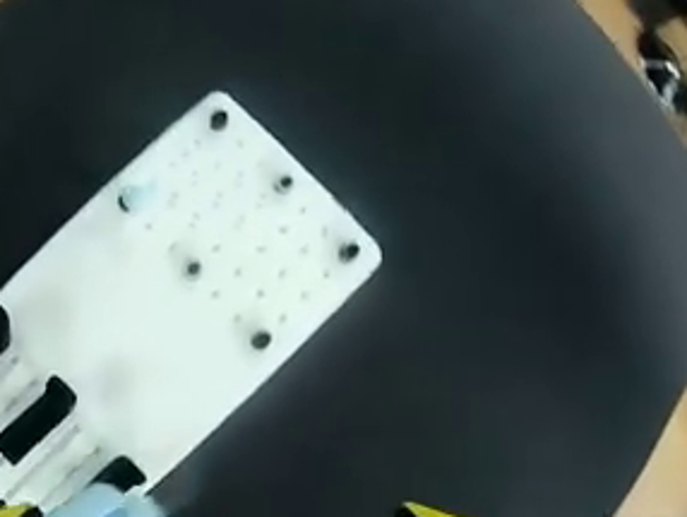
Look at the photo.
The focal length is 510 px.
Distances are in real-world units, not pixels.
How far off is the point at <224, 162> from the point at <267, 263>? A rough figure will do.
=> about 3 inches
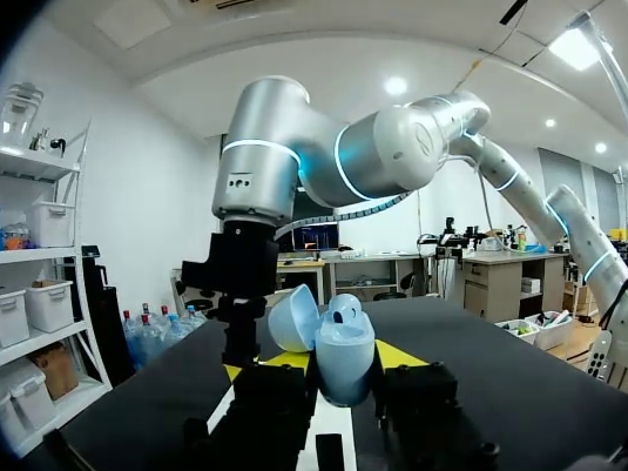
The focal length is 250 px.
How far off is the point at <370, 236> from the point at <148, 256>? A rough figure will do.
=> about 97 inches
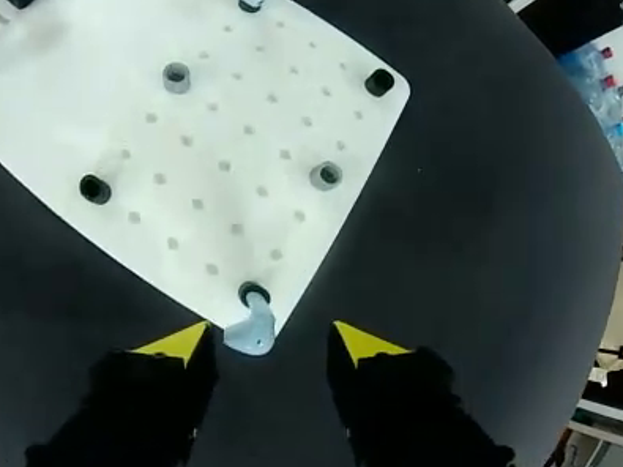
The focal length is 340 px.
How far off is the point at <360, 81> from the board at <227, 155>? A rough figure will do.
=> about 3 inches
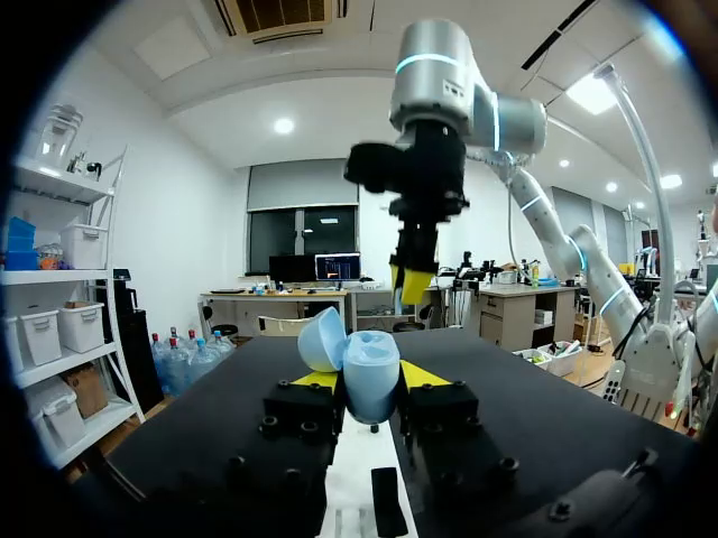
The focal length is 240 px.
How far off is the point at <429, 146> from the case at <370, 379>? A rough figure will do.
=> about 8 inches
